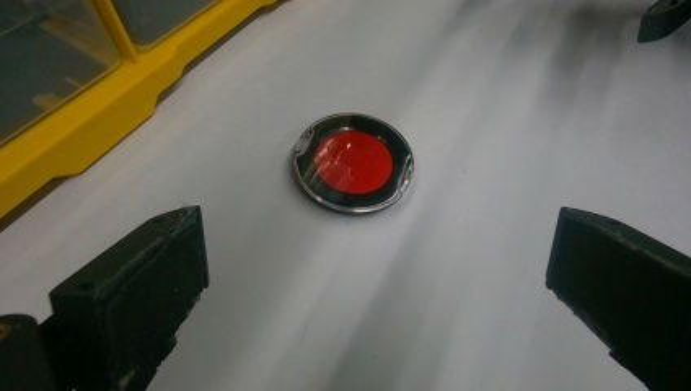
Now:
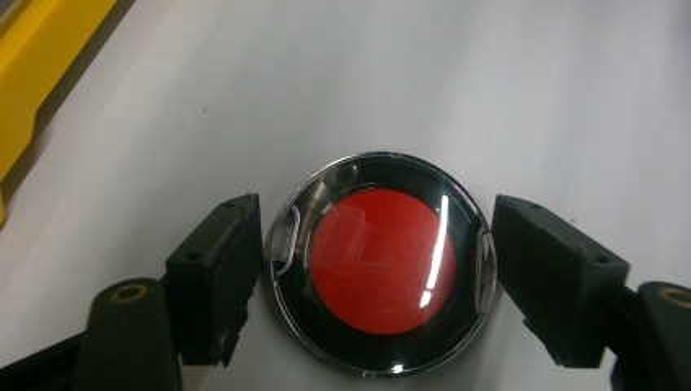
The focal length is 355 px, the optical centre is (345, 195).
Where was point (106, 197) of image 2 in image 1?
[208, 115]
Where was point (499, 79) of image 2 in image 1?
[438, 99]
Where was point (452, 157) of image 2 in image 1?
[404, 129]
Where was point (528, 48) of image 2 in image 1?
[458, 87]
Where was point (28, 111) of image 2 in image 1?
[183, 63]
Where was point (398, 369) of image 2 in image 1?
[353, 210]
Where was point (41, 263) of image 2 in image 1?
[167, 137]
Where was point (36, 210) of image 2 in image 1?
[169, 114]
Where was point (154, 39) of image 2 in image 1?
[248, 49]
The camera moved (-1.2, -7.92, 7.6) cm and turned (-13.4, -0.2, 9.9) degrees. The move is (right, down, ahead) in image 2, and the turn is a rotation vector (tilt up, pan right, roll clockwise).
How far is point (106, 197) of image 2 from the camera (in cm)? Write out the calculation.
Same point in image 1: (208, 115)
Lens distortion: small
Corrected for the turn = (208, 115) rotated by (13.4, 0.2, -9.9) degrees = (179, 49)
Shift in y = 49 - 197 = -148 px
Pixels from centre = 49 - 195 = -146 px
Depth = (focal length * move down - pixels from centre * move ahead) / shift = (355 * (-7.92) - (-146) * 7.6) / (-148) = (-2811.6 - (-1109.6)) / (-148) = -1702 / (-148) = 11.5 cm
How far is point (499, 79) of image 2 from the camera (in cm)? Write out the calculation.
Same point in image 1: (438, 99)
Lens distortion: small
Corrected for the turn = (438, 99) rotated by (13.4, 0.2, -9.9) degrees = (422, -15)
Shift in y = -15 - 79 = -94 px
Pixels from centre = -15 - 195 = -210 px
Depth = (focal length * move down - pixels from centre * move ahead) / shift = (355 * (-7.92) - (-210) * 7.6) / (-94) = (-2811.6 - (-1596)) / (-94) = -1215.6 / (-94) = 12.9 cm
